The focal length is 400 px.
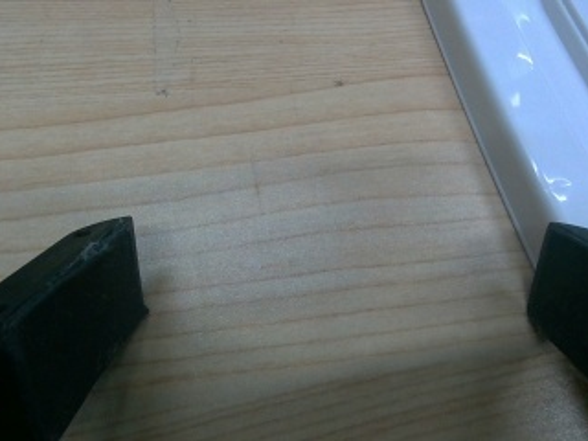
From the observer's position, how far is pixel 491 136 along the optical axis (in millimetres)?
114

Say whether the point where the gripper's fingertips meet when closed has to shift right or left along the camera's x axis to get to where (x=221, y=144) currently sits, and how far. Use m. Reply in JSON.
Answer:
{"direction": "left", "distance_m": 0.032}

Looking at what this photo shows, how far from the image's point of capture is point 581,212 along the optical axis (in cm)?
10.1

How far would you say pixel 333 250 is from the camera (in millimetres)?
103

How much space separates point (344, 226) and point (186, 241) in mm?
42

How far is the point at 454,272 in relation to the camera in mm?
100

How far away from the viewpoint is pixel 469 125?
0.392 ft

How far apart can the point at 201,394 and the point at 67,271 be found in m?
0.042

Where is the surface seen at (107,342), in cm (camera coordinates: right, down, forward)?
(-3.5, 2.3, 7.5)

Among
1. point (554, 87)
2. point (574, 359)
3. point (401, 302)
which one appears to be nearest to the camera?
point (574, 359)

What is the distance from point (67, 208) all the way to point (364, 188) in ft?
0.267

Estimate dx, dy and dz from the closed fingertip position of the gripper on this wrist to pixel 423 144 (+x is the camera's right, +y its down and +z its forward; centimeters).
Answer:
(2.7, -3.0, 0.3)

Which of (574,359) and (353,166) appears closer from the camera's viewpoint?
(574,359)

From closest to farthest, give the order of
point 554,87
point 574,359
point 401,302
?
point 574,359, point 401,302, point 554,87

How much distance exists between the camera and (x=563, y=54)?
0.123 metres

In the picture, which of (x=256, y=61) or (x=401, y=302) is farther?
(x=256, y=61)

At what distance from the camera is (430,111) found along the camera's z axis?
0.399 ft

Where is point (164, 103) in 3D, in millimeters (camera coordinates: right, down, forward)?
(-40, -36, 123)

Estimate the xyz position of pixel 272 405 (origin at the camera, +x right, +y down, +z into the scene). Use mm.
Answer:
(-5, 41, 88)

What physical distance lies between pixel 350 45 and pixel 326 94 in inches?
0.92

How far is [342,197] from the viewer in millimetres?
109

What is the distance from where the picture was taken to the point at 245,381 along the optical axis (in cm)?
9.0

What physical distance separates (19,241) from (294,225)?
72 millimetres

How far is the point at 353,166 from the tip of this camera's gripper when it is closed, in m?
0.024

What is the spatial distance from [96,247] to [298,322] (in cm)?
4.8

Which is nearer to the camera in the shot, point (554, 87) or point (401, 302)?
point (401, 302)

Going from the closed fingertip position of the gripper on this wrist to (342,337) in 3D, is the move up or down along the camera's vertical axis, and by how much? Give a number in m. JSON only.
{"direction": "down", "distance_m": 0.020}
